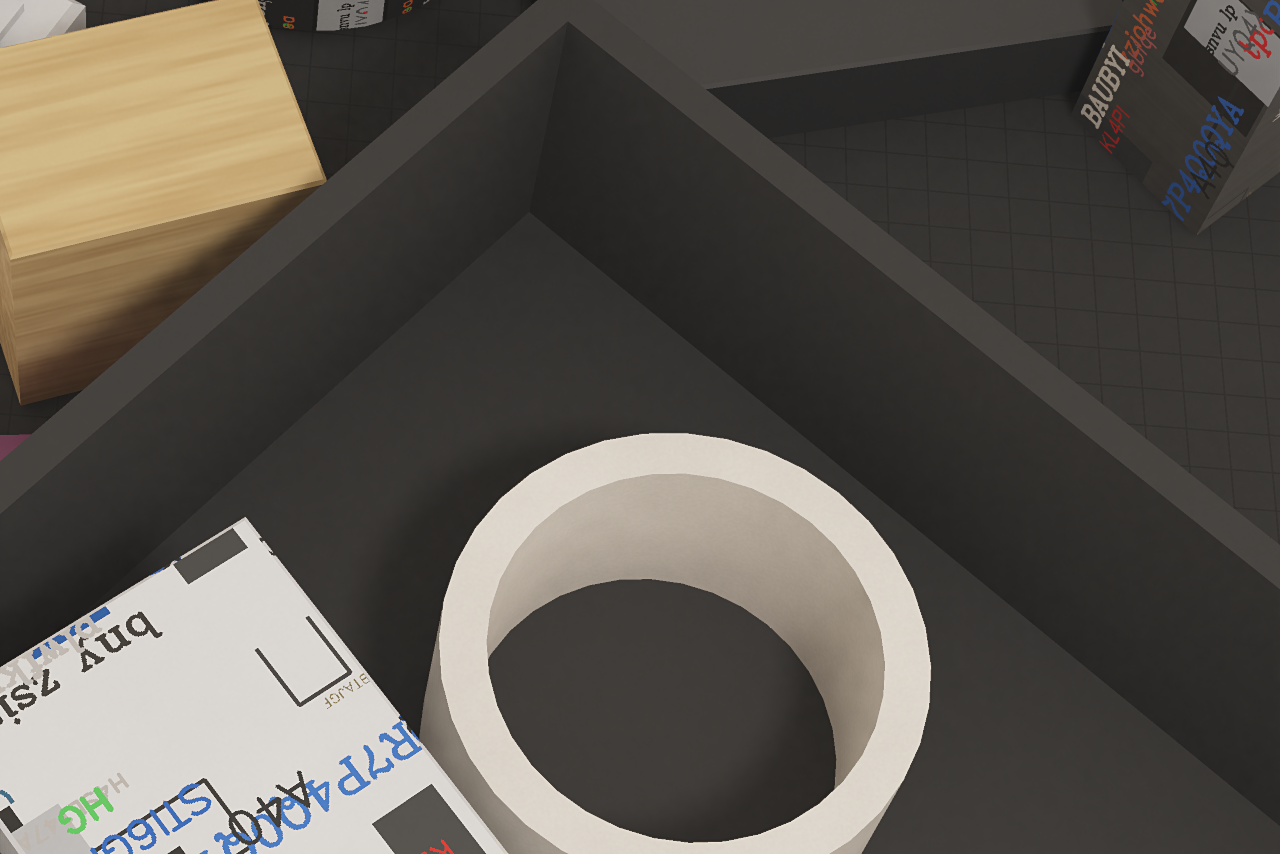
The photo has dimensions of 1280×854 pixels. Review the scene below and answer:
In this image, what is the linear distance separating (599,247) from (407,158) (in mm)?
82

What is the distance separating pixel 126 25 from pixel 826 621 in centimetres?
18.4

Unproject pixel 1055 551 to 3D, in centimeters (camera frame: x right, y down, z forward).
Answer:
(8.4, 2.5, 63.3)

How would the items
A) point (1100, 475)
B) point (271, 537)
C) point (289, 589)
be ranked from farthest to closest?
point (271, 537), point (1100, 475), point (289, 589)

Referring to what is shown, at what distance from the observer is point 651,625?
645mm

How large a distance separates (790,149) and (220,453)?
15.8 cm

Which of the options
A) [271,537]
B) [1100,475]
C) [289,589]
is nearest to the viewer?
[289,589]

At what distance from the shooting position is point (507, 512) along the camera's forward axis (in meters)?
0.599

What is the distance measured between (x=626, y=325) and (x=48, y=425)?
0.154m

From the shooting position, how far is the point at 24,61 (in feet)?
2.038

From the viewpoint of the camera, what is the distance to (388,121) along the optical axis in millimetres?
699

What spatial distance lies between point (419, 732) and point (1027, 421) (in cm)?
13.6

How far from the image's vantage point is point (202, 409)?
60.6 centimetres

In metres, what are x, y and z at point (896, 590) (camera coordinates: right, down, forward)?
(0.049, 0.031, 0.603)

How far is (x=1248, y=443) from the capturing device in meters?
0.690

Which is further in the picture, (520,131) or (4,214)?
(520,131)

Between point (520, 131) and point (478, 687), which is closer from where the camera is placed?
point (478, 687)

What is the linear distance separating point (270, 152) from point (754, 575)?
129mm

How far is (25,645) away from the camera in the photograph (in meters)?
0.614

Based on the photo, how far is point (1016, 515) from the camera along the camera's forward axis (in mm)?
634

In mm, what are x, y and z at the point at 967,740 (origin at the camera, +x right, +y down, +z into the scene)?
(67, 64, 643)

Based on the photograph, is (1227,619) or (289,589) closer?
(289,589)

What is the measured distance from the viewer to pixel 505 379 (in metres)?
0.668
